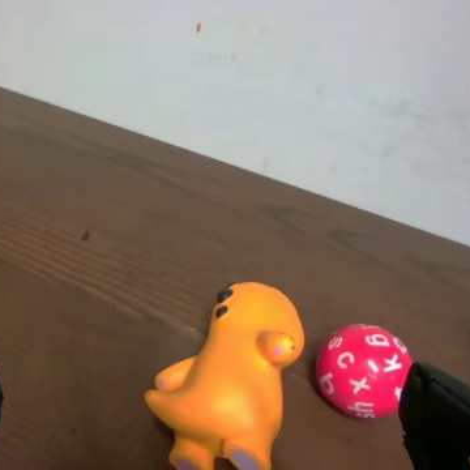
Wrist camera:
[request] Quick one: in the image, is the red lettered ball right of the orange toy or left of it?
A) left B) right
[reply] B
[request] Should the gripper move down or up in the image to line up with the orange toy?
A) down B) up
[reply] A
